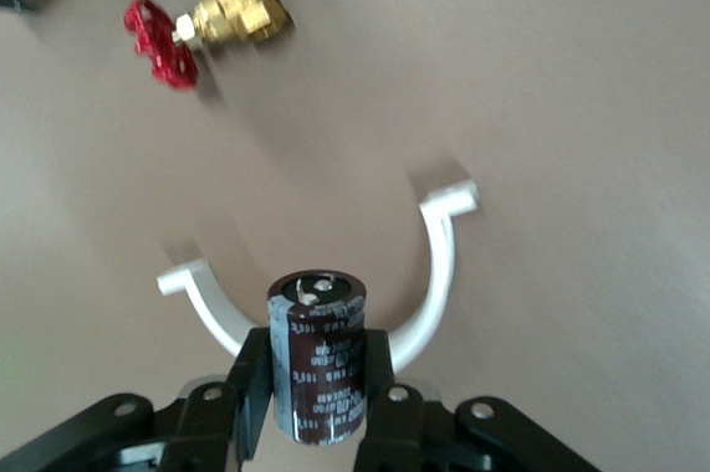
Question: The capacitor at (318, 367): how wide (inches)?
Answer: My estimate is 1.1 inches.

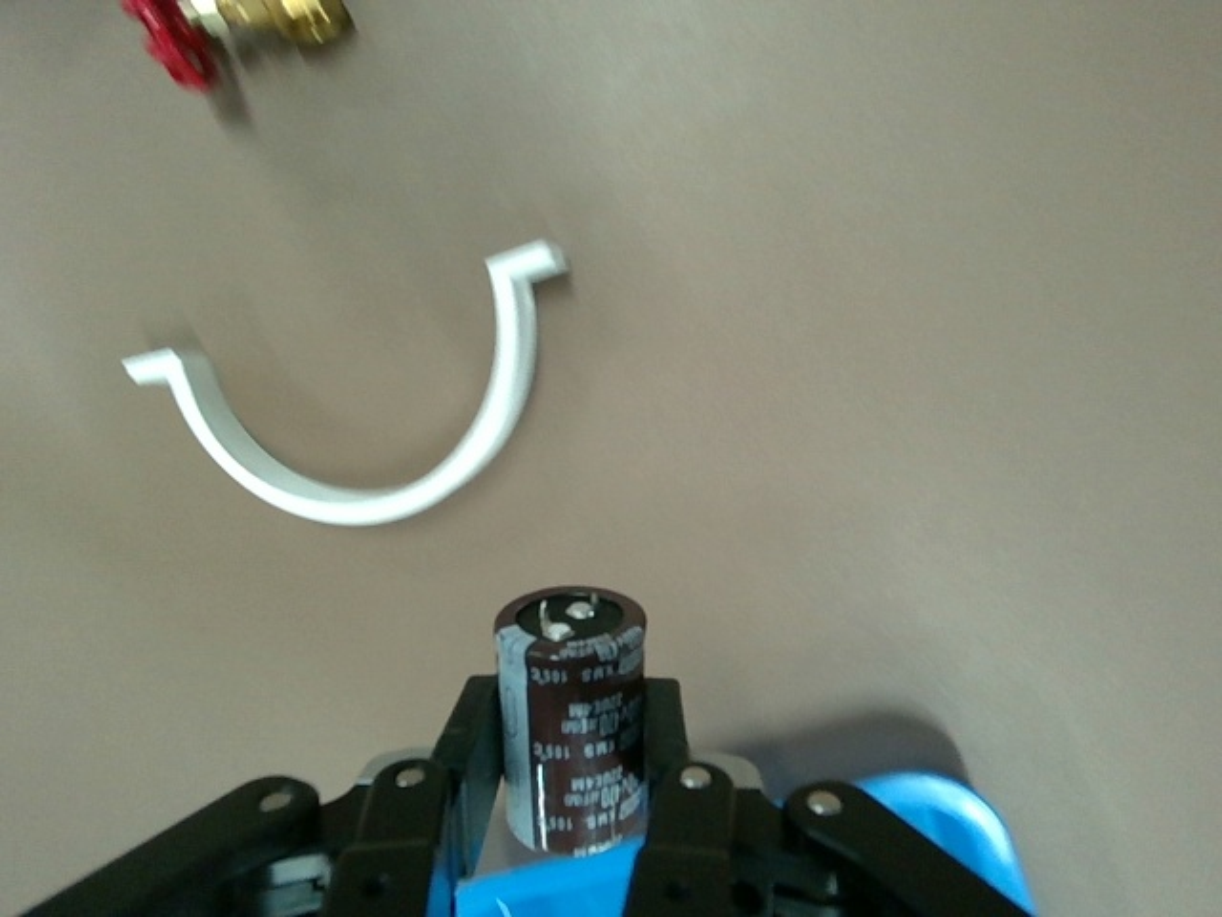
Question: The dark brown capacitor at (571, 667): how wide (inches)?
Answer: My estimate is 1.1 inches.

